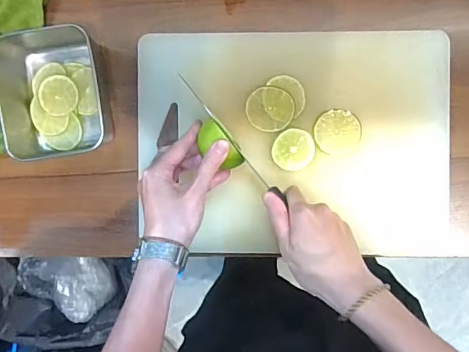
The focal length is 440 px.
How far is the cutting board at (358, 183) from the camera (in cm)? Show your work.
Opposite edges: (138, 142), (449, 142)
Physical size ≈ 34.9 cm
Size in pixels = 449 - 138 = 311 px
Depth = focal length * physical size / size in pixels = 440 * 34.9 / 311 = 49.4 cm
